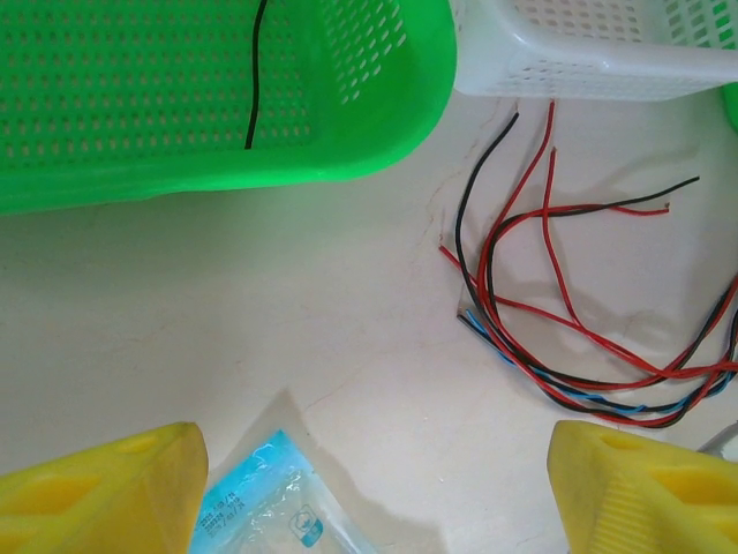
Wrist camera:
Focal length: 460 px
Determine how far the end effector tips are from the green basket at (127, 95). Measure in centimetres. Format: JSON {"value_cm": 24.2}
How far does the arm still need to advance before the fingertips are even with the white basket at (551, 49), in centimetres? Format: JSON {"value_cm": 15.6}
So is the white basket at (551, 49) left of the fingers, or right of them? Format: JSON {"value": "right"}
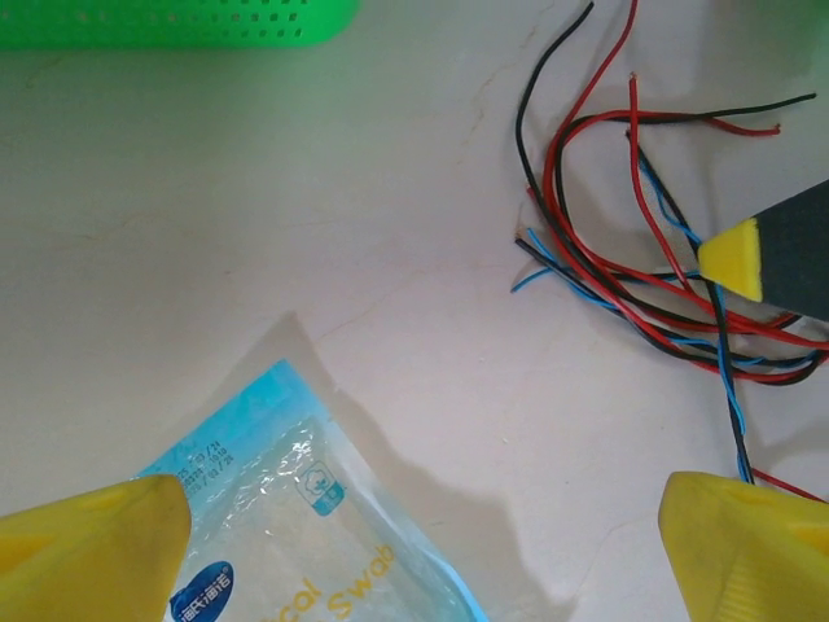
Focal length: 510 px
Determine how far the end effector tips are from the crinkly blue-and-white packet at (301, 541). Measure in centimetres. Format: JSON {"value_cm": 11.0}
How far does the arm still need to advance before the fingertips are even with the green basket at (30, 22), in centimetres? Format: JSON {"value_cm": 12.7}
So is the green basket at (30, 22) left of the fingers, or right of them? Format: JSON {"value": "left"}
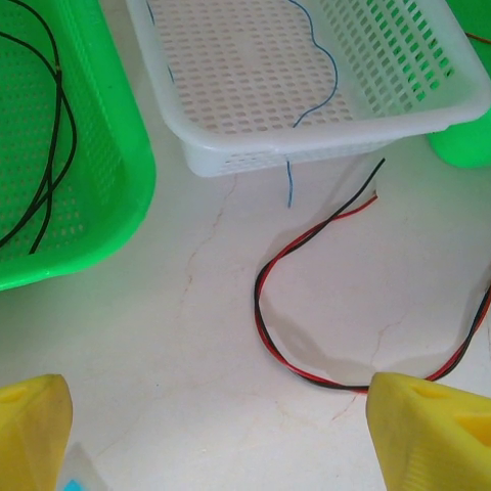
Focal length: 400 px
Determine how far the end effector tips are from the white basket at (237, 69). Measure in centimetres. Format: JSON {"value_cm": 36.9}
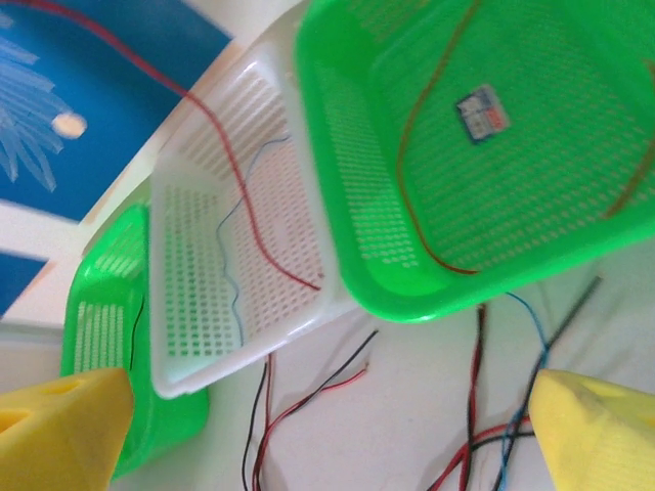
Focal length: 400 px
Determine how far the end effector tips are from the white basket at (201, 345). Measure in centimetres. Format: JSON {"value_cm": 40.9}
